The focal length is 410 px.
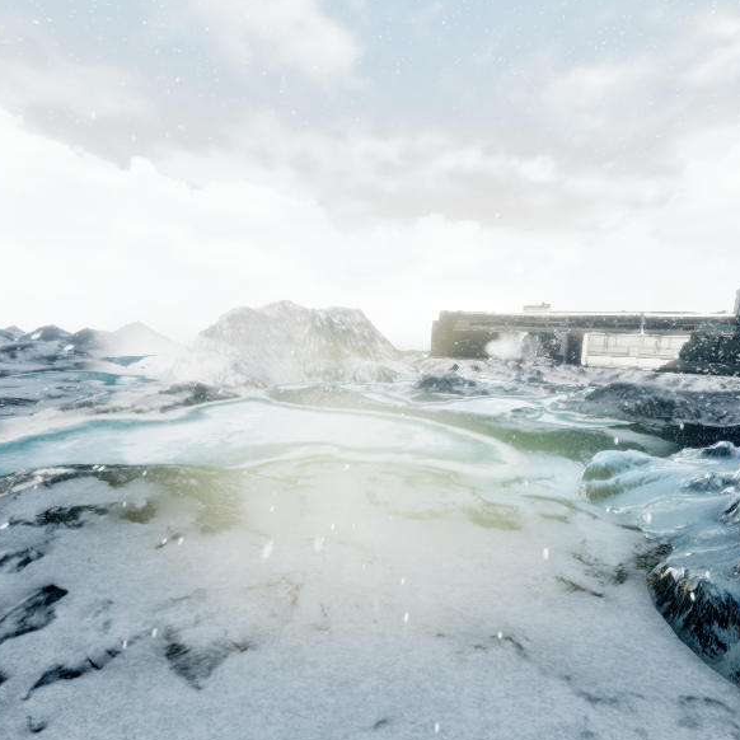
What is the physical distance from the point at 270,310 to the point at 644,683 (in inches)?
1328

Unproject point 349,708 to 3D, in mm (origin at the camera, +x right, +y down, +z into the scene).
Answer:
(-206, 3353, 3915)

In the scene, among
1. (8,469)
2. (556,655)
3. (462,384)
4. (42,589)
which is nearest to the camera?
(556,655)

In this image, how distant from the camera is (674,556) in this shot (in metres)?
6.53

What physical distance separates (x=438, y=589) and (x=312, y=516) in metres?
3.10

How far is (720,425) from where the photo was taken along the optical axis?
13.3 metres

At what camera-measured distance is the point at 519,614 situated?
540cm

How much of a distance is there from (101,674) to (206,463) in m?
8.29

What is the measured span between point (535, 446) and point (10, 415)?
64.7 ft

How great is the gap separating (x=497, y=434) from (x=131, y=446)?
13.0 metres

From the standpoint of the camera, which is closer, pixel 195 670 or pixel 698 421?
pixel 195 670

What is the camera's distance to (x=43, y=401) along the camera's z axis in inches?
747

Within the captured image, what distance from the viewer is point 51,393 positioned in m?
20.1

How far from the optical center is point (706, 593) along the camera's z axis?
4.92 meters

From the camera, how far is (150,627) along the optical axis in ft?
15.8

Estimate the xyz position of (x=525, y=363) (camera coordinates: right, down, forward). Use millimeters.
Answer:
(13785, -525, 35953)

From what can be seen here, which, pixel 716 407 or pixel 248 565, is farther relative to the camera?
pixel 716 407

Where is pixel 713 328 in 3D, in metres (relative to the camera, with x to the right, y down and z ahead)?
(26.23, -3.07, 31.03)

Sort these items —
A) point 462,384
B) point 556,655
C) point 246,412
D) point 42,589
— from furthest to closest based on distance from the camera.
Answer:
point 462,384 > point 246,412 > point 42,589 > point 556,655

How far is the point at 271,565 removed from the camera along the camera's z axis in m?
6.22

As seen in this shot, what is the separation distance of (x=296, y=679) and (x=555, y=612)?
140 inches

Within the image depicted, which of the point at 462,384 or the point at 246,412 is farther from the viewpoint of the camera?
the point at 462,384

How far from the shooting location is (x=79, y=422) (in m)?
15.9
